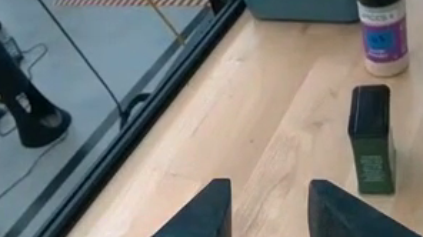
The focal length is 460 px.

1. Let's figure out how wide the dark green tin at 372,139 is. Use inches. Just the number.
1.1
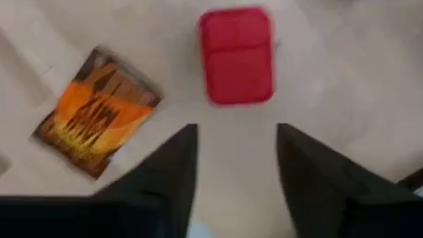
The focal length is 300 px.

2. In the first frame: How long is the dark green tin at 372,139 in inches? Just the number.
3.7
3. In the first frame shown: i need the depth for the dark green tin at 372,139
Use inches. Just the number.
14.2
